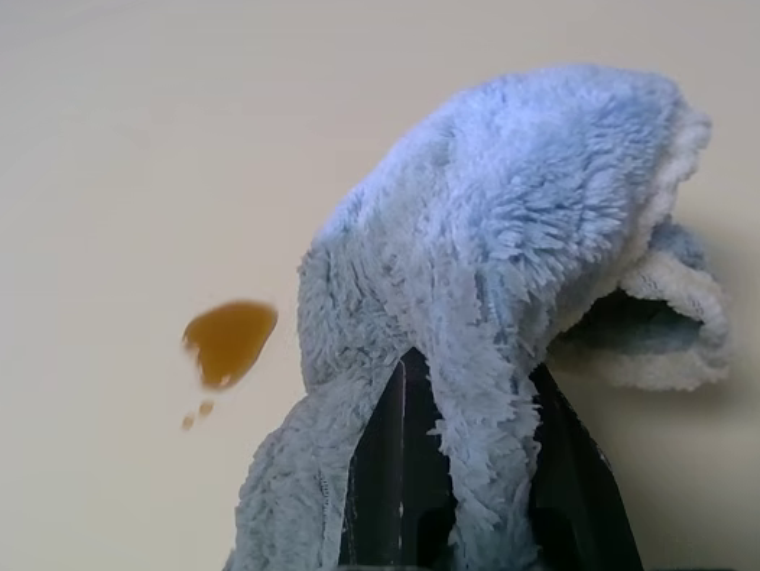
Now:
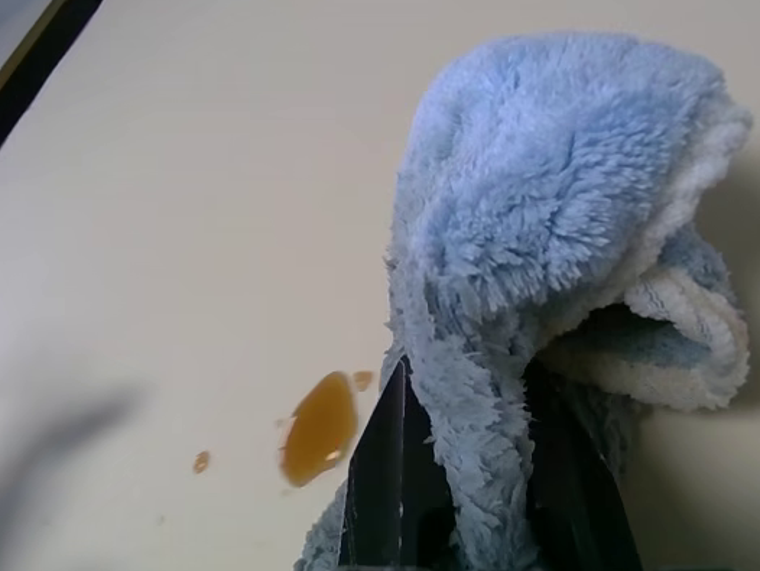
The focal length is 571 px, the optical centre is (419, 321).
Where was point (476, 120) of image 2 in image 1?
moved
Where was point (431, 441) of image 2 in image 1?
on the gripper
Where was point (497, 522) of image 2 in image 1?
moved
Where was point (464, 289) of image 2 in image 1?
moved
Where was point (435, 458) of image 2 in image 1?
on the gripper
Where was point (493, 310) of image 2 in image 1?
moved
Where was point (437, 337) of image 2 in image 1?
moved
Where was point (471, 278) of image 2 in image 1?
moved
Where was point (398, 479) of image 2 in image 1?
on the gripper
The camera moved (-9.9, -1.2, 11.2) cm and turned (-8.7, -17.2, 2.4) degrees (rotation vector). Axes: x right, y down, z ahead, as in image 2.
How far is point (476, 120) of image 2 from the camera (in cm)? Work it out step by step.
Same point in image 1: it moved, so can't triangulate
Depth by eye: about 10.0 cm
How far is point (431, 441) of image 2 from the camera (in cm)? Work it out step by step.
Same point in image 1: it moves with the camera, so can't triangulate
Depth by eye: about 8.8 cm
